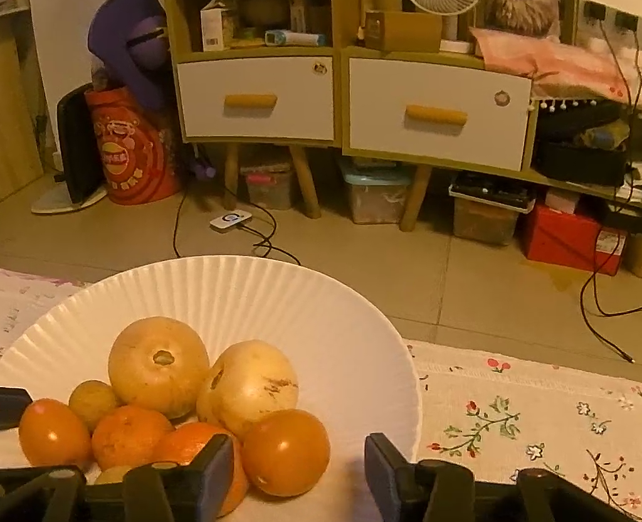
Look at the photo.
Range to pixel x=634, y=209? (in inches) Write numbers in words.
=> thirty-two inches
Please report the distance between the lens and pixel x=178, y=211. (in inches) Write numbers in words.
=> forty-four inches
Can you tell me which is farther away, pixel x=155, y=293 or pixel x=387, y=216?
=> pixel x=387, y=216
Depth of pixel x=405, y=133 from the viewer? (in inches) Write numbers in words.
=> thirty-six inches
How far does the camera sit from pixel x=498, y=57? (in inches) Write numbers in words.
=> thirty-one inches
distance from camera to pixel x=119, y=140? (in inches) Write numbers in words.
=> forty-five inches
